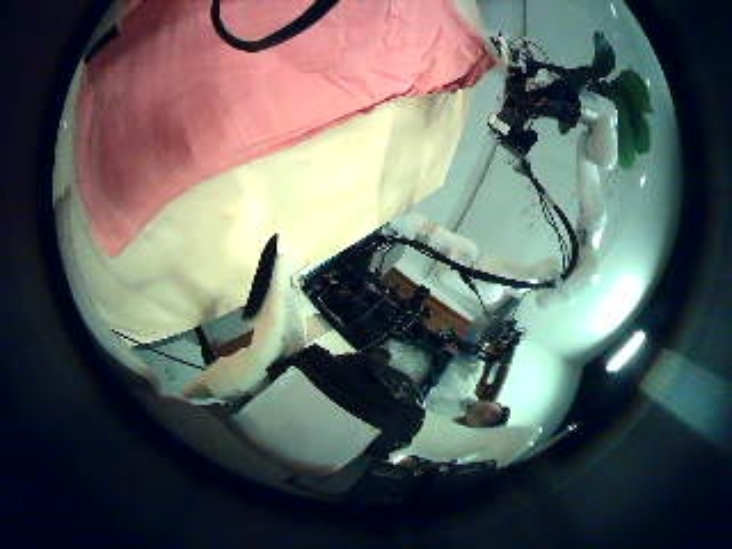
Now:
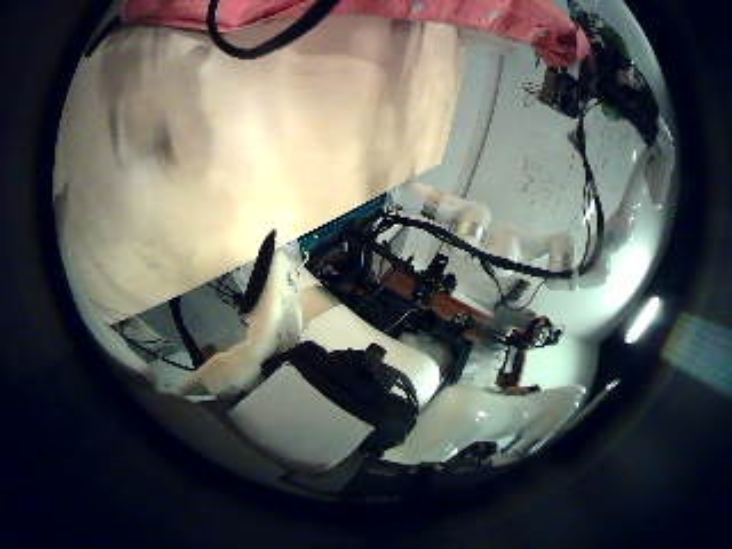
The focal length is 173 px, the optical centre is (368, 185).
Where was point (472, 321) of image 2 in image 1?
[454, 336]
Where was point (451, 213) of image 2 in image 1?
[442, 241]
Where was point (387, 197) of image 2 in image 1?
[386, 226]
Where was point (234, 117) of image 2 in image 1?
[245, 215]
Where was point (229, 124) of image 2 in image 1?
[242, 220]
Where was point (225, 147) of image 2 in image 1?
[241, 235]
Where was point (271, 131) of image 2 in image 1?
[276, 215]
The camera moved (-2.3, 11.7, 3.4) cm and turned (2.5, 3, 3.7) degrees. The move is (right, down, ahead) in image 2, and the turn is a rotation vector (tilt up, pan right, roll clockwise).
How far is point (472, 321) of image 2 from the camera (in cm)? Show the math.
Match in image 1: (454, 336)
Lens distortion: too large to triangulate
Depth: about 48.6 cm
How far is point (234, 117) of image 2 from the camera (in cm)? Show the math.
Match in image 1: (245, 215)
Lens distortion: too large to triangulate
Depth: about 13.2 cm
